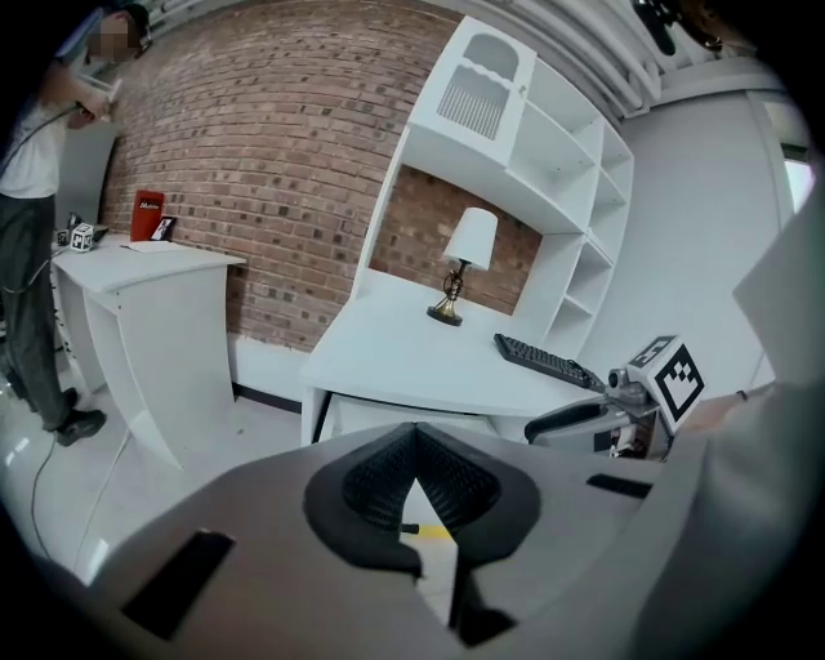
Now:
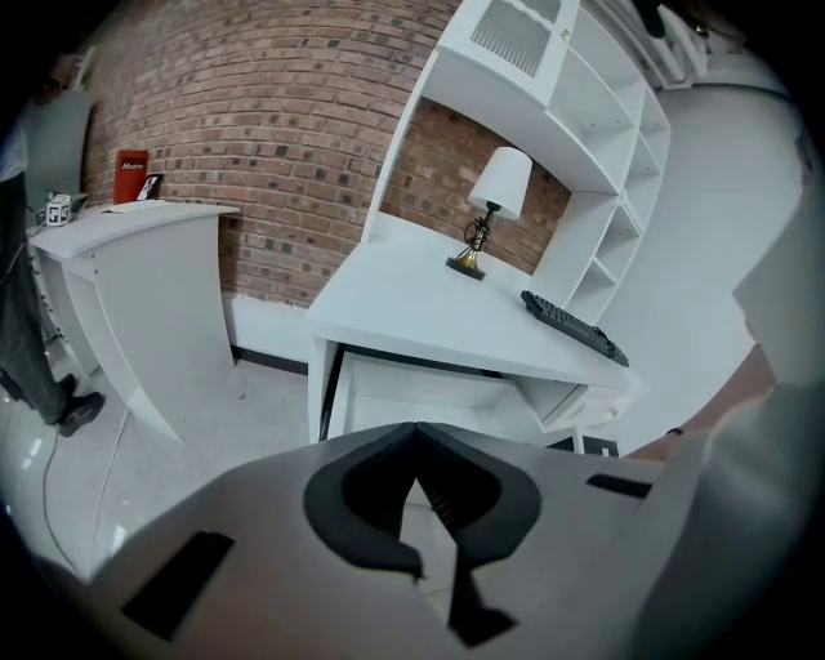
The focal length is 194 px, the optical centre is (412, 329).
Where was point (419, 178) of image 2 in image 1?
[403, 237]
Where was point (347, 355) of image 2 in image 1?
[334, 398]
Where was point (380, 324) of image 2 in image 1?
[352, 377]
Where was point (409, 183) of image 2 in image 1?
[394, 242]
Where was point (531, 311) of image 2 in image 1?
[501, 353]
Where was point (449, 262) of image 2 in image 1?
[429, 311]
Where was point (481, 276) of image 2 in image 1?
[458, 323]
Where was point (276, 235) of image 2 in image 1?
[278, 285]
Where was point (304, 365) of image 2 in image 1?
[299, 404]
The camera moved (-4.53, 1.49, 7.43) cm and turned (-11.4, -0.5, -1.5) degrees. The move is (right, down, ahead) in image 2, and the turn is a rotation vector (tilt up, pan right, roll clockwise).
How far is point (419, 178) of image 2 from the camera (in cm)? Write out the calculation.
Same point in image 1: (403, 237)
Lens distortion: too large to triangulate
Depth by eye ≈ 59.9 cm
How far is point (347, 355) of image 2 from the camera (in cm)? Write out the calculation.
Same point in image 1: (334, 398)
Lens distortion: small
Corrected for the turn = (334, 398) rotated by (11.4, 0.5, 1.5) degrees = (338, 355)
Shift in x = 338 - 347 = -9 px, too small to triangulate
Depth by eye ≈ 28.8 cm
